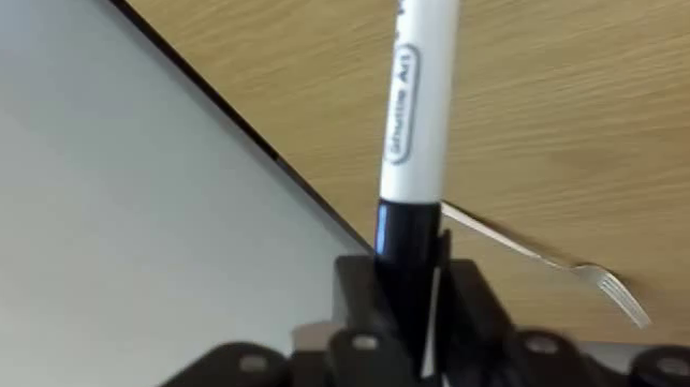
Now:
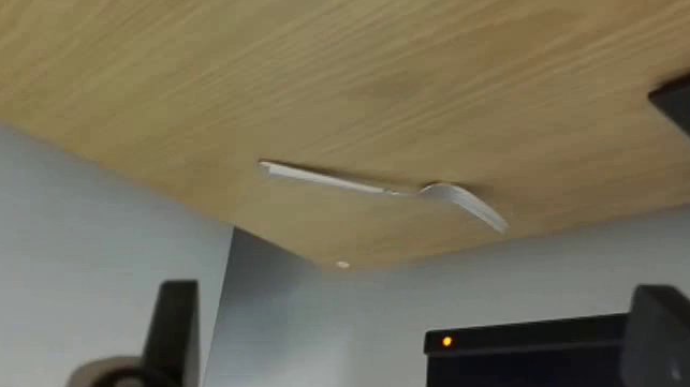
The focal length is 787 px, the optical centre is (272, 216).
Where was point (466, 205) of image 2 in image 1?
[613, 294]
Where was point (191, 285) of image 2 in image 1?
on the gripper
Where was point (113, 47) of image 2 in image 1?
[355, 59]
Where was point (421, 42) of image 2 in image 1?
[632, 124]
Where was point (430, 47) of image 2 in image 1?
[639, 132]
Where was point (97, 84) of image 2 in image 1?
[324, 88]
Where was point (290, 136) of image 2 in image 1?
[472, 182]
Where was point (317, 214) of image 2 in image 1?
hidden
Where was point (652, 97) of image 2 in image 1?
out of view
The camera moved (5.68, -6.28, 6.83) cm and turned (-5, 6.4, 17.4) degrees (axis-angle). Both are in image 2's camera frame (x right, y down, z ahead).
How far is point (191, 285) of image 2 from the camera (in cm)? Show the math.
Same point in image 1: it moves with the camera, so can't triangulate
Estimated depth ≈ 14.9 cm
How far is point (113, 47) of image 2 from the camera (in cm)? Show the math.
Same point in image 1: (355, 59)
Lens distortion: small
Corrected for the turn = (355, 59) rotated by (5, -6.4, -17.4) degrees = (207, -17)
Disparity in x = 207 - 113 = 94 px
Pixels from centre = 207 - 272 = -65 px
Depth = (focal length × move right - pixels from centre × move ahead) / disparity = (787 × 5.68 - (-65) × 6.83) / 94 = (4470.16 - (-443.95)) / 94 = 4914.11 / 94 = 52.3 cm
